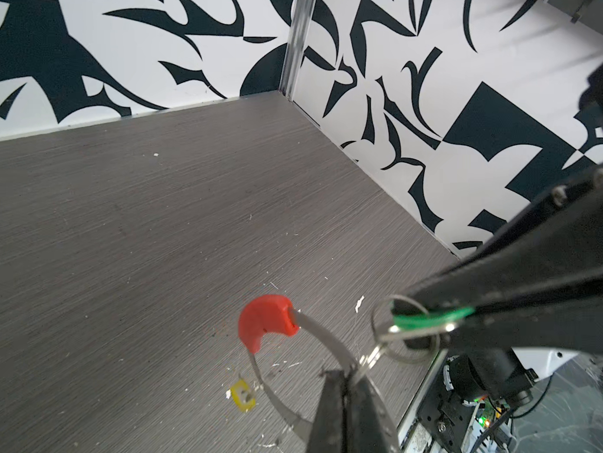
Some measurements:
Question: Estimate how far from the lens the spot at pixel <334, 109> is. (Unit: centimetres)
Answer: around 81.2 cm

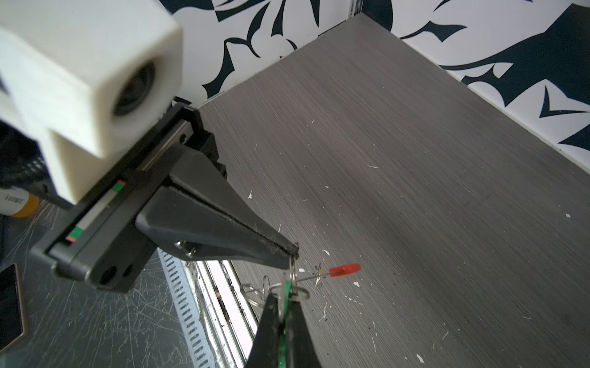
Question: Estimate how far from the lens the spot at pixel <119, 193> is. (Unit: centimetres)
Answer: around 9.4 cm

